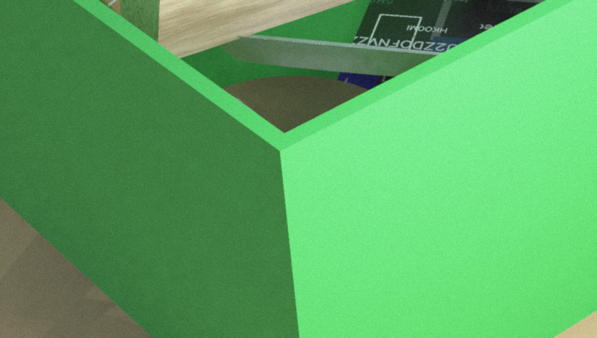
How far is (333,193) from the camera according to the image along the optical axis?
83.7 cm

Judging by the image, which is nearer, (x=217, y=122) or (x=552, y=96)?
(x=217, y=122)

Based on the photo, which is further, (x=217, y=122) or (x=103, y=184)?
(x=103, y=184)

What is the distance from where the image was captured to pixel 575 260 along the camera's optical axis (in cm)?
98.9

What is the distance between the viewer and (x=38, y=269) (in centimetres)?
109.5

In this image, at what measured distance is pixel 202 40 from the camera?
1034 mm

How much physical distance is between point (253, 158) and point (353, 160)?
0.156 ft

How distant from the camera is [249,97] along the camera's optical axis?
45.26 inches

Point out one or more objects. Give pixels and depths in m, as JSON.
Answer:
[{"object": "plate", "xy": [326, 55], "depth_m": 1.055}]

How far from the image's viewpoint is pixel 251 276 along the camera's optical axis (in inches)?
34.87

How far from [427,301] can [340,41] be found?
1.257ft

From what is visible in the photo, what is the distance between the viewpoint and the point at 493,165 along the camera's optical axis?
90.3 centimetres

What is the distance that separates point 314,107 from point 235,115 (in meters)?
0.322

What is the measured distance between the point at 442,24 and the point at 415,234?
0.385 m

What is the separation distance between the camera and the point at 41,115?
3.383 feet

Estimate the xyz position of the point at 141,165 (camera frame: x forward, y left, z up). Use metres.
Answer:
(0.941, 0.083, 0.002)

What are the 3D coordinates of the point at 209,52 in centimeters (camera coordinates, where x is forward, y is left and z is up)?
(126.9, 6.4, 8.3)

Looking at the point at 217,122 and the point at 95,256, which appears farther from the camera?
the point at 95,256
